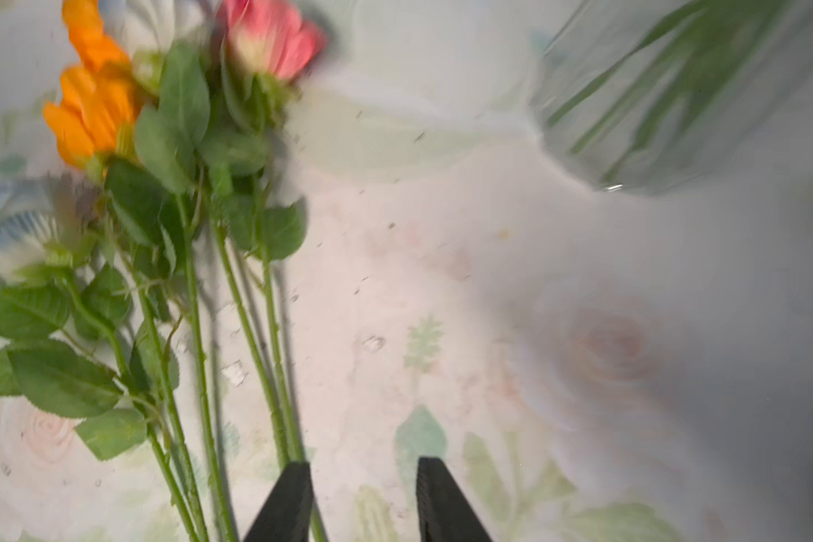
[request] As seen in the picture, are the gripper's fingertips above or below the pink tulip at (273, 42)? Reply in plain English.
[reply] The gripper's fingertips appear below the pink tulip at (273, 42) in the picture.
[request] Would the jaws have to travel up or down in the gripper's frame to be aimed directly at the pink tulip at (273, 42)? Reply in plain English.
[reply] To aim directly at the pink tulip at (273, 42), the end effector must shift, in its own frame, up.
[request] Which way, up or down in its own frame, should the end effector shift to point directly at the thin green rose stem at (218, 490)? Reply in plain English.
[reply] In the gripper frame, the vertical direction toward the thin green rose stem at (218, 490) is down.
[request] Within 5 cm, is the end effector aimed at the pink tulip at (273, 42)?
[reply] no
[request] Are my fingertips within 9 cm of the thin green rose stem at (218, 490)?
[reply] no
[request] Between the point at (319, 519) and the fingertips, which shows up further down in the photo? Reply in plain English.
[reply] In the photo, the point at (319, 519) appears further down.
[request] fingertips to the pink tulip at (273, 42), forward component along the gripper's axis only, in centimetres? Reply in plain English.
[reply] In the gripper's forward direction, the gap from the tips to the pink tulip at (273, 42) measures 20.0 cm.
